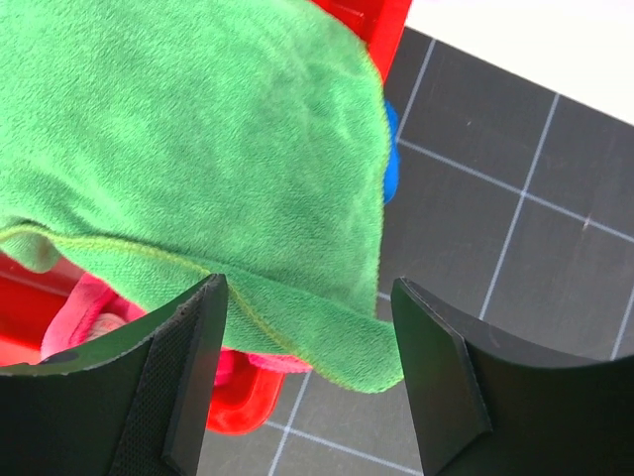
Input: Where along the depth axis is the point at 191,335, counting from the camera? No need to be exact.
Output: 11 centimeters.
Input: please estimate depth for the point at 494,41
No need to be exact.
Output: 28 centimeters.
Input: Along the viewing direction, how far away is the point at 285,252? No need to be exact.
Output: 16 centimeters.
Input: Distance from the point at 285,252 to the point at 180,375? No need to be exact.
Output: 7 centimeters.
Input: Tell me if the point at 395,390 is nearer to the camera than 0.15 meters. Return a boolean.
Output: False
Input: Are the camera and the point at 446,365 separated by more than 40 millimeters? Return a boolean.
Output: True
